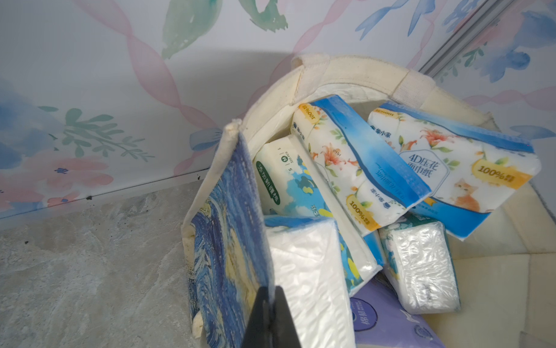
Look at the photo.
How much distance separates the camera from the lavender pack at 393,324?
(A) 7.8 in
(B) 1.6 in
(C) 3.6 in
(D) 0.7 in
A
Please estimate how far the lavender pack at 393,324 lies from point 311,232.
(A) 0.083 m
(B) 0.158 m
B
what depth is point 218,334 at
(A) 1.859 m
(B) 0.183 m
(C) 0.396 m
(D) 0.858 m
B
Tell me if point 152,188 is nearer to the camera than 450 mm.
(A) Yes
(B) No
A
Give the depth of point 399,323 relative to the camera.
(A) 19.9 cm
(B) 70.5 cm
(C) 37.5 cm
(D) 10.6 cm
A
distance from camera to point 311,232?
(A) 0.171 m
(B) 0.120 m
B
